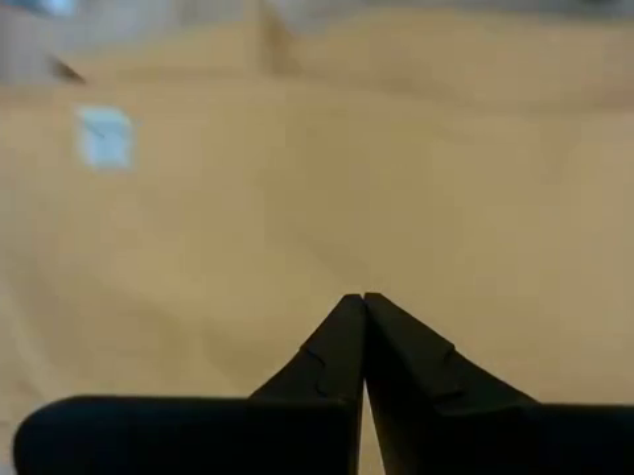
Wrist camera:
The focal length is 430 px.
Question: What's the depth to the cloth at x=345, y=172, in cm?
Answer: 25.2 centimetres

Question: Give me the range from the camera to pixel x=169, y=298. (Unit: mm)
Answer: 236 millimetres

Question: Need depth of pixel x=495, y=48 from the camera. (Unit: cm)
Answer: 26.4 centimetres

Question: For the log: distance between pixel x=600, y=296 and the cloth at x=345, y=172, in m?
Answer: 0.159 metres

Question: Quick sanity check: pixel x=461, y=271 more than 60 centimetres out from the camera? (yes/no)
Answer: no

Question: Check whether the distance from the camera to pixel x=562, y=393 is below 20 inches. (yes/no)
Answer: yes

